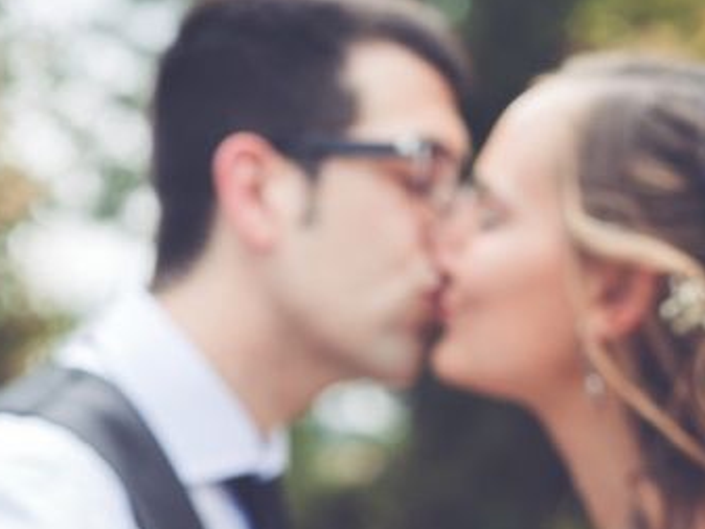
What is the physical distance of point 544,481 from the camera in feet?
39.7

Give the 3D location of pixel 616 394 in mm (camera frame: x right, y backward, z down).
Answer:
(377, -2899, 186)

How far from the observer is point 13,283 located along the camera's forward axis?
4.06 meters

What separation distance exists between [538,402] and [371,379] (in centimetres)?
32

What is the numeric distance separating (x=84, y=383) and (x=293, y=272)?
1.70 feet

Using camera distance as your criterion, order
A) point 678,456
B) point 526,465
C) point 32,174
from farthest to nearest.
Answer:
1. point 526,465
2. point 32,174
3. point 678,456

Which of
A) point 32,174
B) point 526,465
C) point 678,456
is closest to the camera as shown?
point 678,456

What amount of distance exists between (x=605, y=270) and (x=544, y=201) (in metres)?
0.14

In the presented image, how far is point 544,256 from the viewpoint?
115 inches

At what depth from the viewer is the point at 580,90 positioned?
2.97m

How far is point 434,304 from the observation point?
3116mm

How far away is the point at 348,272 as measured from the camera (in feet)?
9.92

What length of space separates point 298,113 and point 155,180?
0.84 feet

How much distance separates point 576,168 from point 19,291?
1.56 m

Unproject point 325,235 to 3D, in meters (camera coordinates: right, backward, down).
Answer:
(-0.04, -3.02, -0.04)

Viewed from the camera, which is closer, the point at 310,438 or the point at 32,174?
the point at 32,174

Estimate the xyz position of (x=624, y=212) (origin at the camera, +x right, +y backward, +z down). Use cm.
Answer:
(39, -287, -7)

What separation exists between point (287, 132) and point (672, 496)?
2.64 feet

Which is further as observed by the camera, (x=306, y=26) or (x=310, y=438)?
(x=310, y=438)

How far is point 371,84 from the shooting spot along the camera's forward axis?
3161 mm

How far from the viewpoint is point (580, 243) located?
2873 mm

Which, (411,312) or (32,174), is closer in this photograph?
(411,312)

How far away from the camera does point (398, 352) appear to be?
10.1 ft
